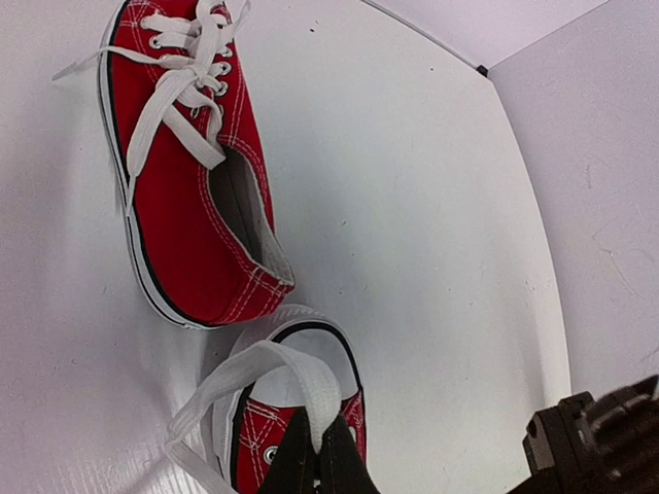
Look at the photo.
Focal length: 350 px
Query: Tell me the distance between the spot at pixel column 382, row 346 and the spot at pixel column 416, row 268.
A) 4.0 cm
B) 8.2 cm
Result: B) 8.2 cm
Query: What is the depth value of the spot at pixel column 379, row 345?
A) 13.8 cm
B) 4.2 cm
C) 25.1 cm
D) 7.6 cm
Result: C) 25.1 cm
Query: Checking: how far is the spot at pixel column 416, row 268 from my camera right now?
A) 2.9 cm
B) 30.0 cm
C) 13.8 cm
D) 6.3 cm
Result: B) 30.0 cm
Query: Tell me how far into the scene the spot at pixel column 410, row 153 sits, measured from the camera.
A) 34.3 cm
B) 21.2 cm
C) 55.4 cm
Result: A) 34.3 cm
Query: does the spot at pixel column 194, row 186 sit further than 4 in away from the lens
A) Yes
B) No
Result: A) Yes
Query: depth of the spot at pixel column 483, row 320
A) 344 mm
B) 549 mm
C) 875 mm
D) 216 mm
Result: A) 344 mm
